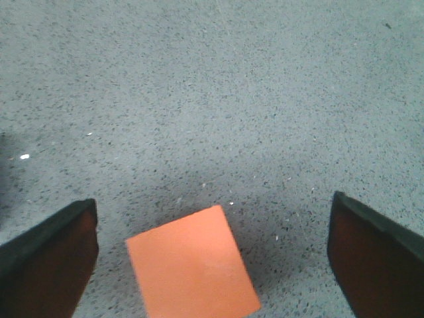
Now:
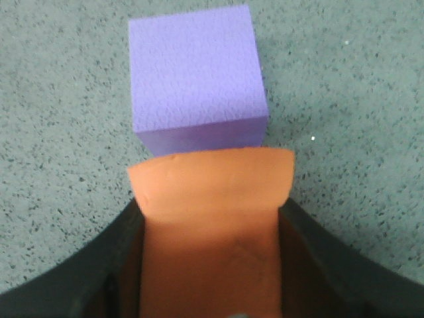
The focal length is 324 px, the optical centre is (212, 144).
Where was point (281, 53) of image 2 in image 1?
[32, 145]
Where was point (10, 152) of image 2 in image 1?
out of view
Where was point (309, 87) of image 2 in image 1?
[51, 172]
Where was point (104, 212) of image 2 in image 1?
out of view
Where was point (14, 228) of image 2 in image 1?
out of view
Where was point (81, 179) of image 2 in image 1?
out of view
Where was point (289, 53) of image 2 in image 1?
[38, 144]
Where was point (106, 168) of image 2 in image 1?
out of view
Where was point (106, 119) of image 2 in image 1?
out of view
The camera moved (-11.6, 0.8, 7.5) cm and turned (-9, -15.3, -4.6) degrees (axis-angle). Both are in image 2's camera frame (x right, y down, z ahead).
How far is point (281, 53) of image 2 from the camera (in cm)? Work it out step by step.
Match in image 1: (32, 145)
Lens distortion: small
Without the rotation = (32, 145) rotated by (9, 15.3, 4.6) degrees = (133, 86)
Parallax in x = 133 - 281 = -148 px
Pixels from centre = 133 - 212 = -79 px
Depth = (focal length * move right - pixels from centre * move ahead) / parallax = (324 * (-11.6) - (-79) * 7.5) / (-148) = (-3758.4 - (-592.5)) / (-148) = -3165.9 / (-148) = 21.4 cm
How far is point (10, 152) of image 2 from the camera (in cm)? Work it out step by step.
Match in image 1: out of view, so can't triangulate
Estimated depth: about 20.8 cm
